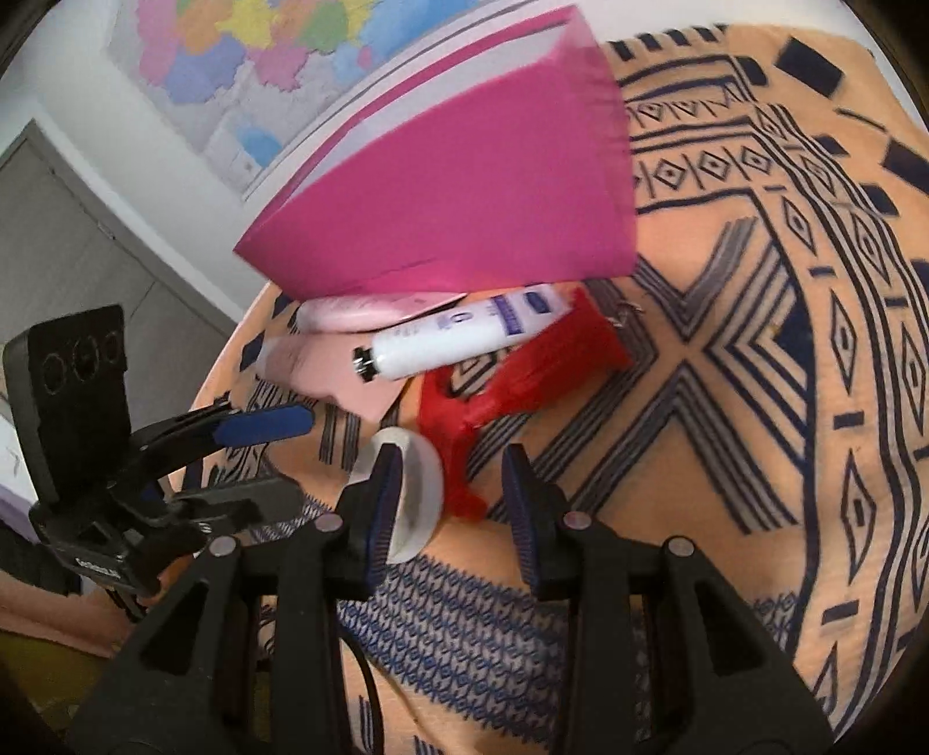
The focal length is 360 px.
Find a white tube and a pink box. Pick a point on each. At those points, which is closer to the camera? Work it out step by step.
White tube: pixel (453, 337), depth ≈ 15.6 cm
Pink box: pixel (508, 184), depth ≈ 13.1 cm
Compare the depths: 13.1 < 15.6
Closer to the camera: pink box
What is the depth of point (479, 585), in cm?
11.0
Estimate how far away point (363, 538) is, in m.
0.075
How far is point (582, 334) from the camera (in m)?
0.116
